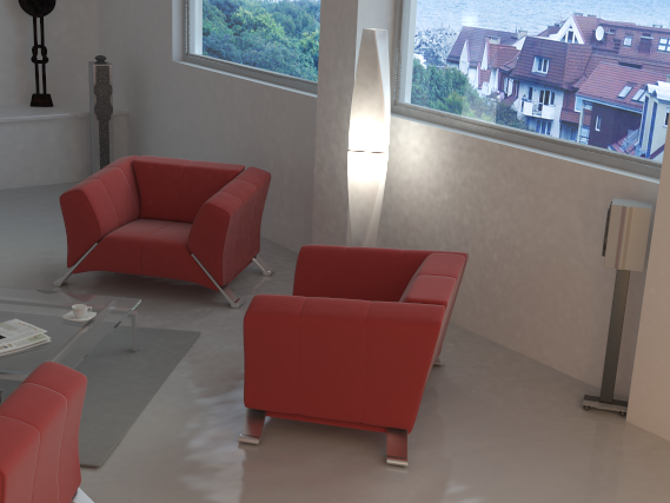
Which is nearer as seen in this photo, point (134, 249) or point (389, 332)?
point (389, 332)

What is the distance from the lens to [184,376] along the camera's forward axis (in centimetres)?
564

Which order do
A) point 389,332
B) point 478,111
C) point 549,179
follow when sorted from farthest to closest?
point 478,111 → point 549,179 → point 389,332

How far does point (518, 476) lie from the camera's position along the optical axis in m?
4.73

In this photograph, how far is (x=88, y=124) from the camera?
9.71 m

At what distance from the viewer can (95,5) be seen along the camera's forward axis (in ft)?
33.1

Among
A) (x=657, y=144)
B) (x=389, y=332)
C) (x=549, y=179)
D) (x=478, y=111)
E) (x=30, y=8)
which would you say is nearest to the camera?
(x=389, y=332)

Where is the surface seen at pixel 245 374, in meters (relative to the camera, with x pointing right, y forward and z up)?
(-0.42, 4.94, -0.58)

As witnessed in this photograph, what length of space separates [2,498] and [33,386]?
609mm

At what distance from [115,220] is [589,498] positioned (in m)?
3.75

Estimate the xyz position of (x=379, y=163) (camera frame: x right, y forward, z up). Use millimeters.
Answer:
(275, 6405, 540)

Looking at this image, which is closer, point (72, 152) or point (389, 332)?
point (389, 332)

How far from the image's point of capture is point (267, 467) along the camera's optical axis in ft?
15.5

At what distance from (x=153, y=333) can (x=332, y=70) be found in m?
2.12

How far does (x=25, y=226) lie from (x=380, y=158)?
3.32 metres

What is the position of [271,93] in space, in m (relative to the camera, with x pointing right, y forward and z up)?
(-0.48, 7.90, 1.19)

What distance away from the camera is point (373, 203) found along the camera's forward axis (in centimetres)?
650

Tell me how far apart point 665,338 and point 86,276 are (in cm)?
394

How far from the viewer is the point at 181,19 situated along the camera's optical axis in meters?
9.01

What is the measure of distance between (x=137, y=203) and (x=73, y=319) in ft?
6.23

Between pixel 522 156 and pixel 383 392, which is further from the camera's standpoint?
pixel 522 156

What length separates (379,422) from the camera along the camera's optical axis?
484 centimetres

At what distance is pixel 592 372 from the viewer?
226 inches
